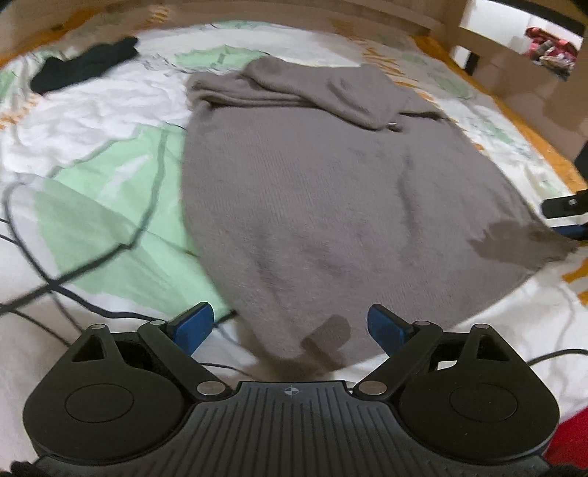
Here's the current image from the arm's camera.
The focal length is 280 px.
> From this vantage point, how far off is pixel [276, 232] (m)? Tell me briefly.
Measured from the camera, pixel [276, 232] is 0.175 m away.
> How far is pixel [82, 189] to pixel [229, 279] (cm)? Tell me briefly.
Pixel [82, 189] and pixel [229, 279] are 15.6 cm apart.
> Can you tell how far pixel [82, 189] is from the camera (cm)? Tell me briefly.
Pixel [82, 189] has a depth from the camera of 17.6 cm.
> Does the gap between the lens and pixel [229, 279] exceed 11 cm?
Yes.
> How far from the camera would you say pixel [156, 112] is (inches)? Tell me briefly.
The distance from the camera to pixel [156, 112] is 11.0 in.
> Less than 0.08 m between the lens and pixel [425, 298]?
No.
